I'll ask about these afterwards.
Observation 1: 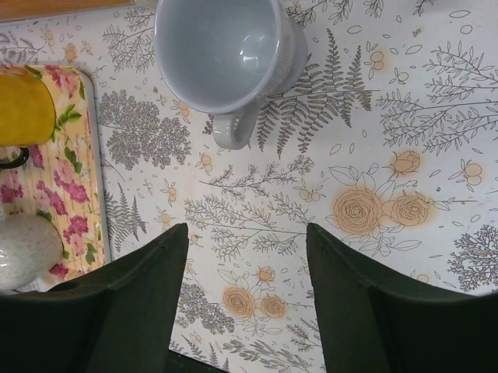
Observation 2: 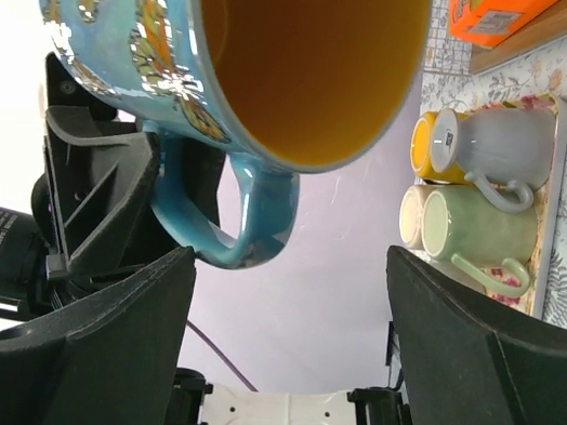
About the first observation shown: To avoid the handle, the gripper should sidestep right.
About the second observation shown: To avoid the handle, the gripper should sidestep left.
